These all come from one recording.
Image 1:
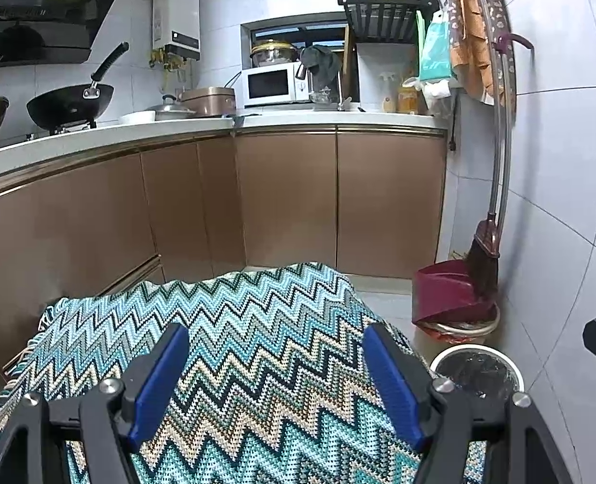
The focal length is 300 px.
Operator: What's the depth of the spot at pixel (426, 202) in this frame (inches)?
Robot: 45.7 inches.
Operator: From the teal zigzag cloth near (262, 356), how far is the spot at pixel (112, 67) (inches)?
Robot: 58.9 inches.
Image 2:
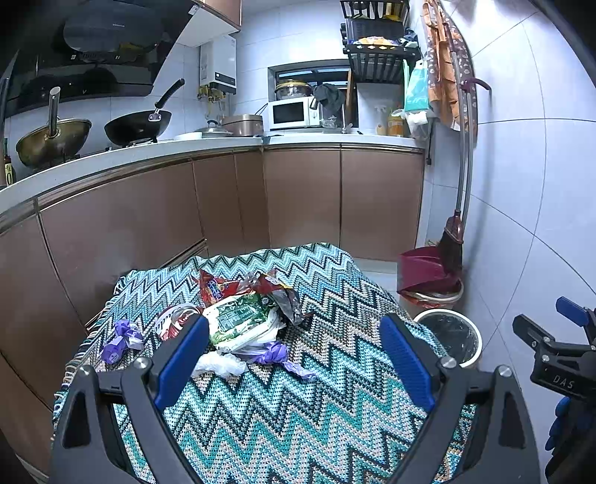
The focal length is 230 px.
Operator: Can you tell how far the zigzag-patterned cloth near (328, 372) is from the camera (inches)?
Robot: 10.8 inches.
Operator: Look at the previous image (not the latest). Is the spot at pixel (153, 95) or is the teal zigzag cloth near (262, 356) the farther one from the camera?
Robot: The spot at pixel (153, 95).
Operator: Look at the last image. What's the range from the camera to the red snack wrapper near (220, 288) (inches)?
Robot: 14.8 inches.
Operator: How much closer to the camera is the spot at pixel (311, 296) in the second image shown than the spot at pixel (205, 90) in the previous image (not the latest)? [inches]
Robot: 39.1 inches.
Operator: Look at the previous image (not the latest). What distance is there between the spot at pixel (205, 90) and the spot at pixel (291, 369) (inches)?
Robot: 61.0 inches.
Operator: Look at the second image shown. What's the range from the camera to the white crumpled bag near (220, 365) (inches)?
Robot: 10.1 inches.
